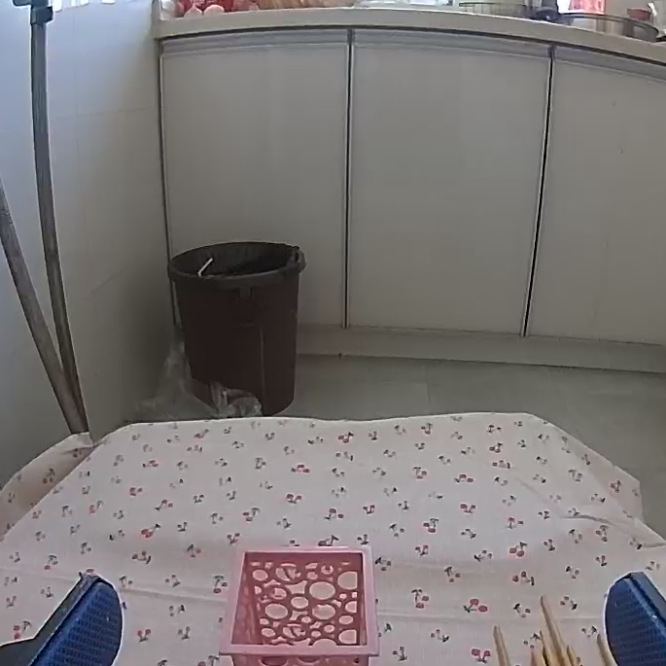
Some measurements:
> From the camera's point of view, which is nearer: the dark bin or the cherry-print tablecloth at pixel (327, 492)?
The cherry-print tablecloth
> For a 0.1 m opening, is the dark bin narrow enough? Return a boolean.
False
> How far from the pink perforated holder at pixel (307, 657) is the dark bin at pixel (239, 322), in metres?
0.833 m
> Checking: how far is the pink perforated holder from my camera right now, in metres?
0.274 m
